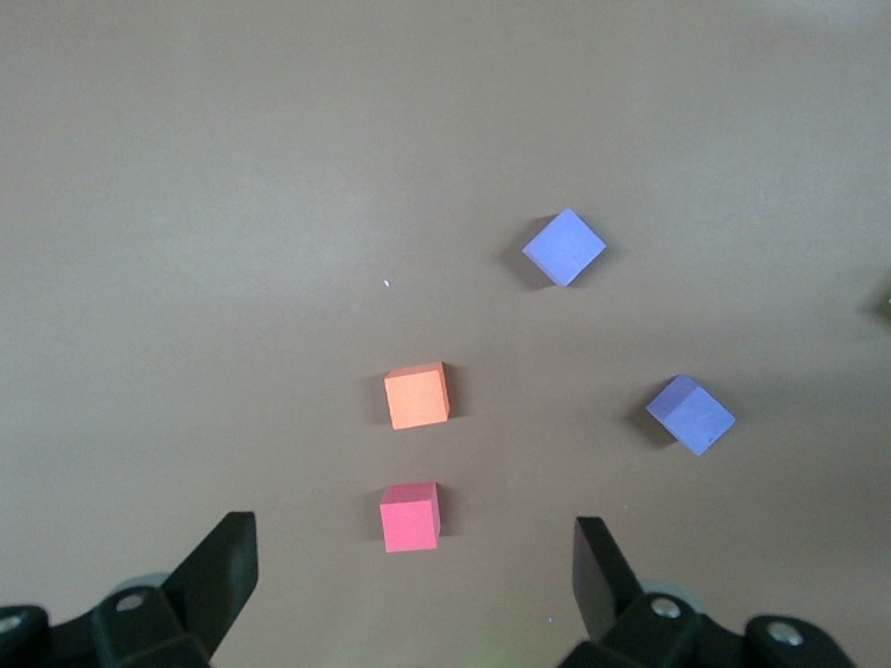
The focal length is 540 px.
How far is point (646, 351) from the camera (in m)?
0.650
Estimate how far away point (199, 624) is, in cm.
11.9
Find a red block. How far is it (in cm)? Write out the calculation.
Position in the image: (409, 507)
Endpoints: (407, 484), (413, 550)
Size in the image = √((413 - 407)² + (550 - 484)²) = 66 px
Real size ≈ 7.8 cm
Depth = focal length · real size / size in the image = 540 · 7.8 / 66 = 63.8 cm
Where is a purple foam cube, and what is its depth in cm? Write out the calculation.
Position in the image: (567, 244)
Endpoints: (542, 270), (586, 226)
Size in the image = √((586 - 542)² + (270 - 226)²) = 62 px
Real size ≈ 6.6 cm
Depth = focal length · real size / size in the image = 540 · 6.6 / 62 = 57.5 cm
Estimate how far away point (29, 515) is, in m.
0.706
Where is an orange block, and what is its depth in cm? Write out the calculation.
Position in the image: (415, 388)
Endpoints: (389, 400), (445, 391)
Size in the image = √((445 - 389)² + (400 - 391)²) = 57 px
Real size ≈ 6.4 cm
Depth = focal length · real size / size in the image = 540 · 6.4 / 57 = 60.6 cm
